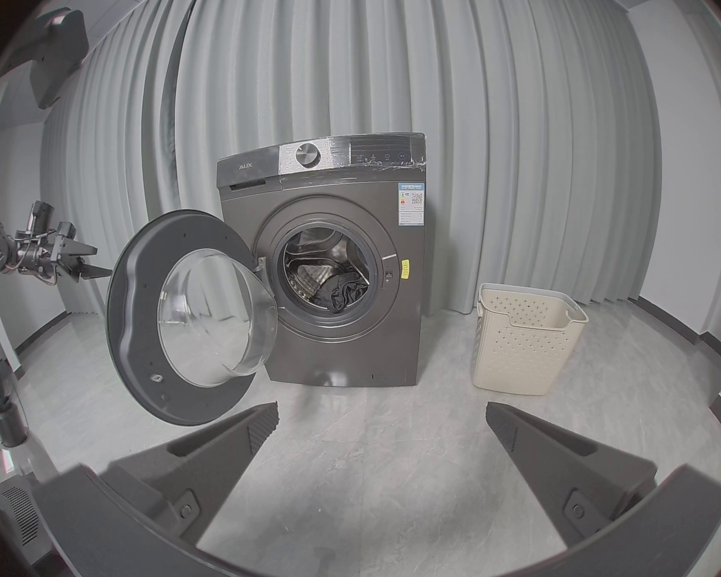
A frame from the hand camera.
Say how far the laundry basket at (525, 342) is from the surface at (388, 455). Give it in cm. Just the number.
56
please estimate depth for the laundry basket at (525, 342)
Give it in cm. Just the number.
59
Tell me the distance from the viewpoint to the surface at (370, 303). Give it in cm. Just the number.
66
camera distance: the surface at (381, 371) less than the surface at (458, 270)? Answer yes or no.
yes
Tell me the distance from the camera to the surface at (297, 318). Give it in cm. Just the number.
71
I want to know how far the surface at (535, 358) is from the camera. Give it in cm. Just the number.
59
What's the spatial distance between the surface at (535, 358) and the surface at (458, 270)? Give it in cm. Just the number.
69
